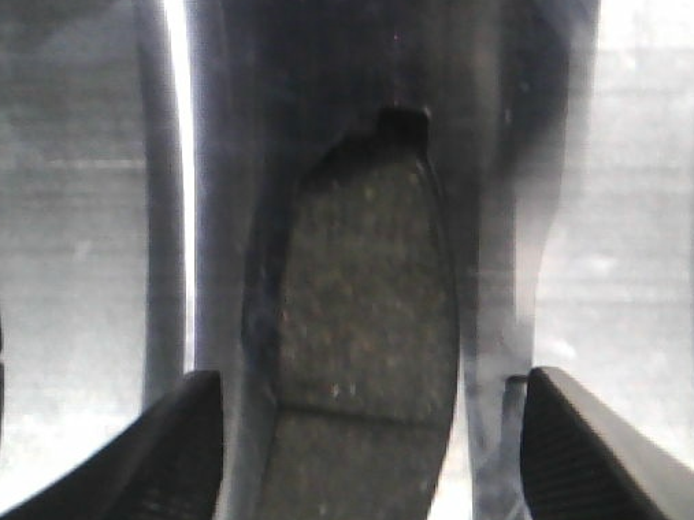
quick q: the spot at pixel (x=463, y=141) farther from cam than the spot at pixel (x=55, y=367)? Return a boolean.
False
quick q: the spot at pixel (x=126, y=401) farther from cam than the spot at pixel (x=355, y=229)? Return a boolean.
True
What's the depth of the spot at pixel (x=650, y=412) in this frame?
137 mm
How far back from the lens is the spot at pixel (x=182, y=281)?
146 mm
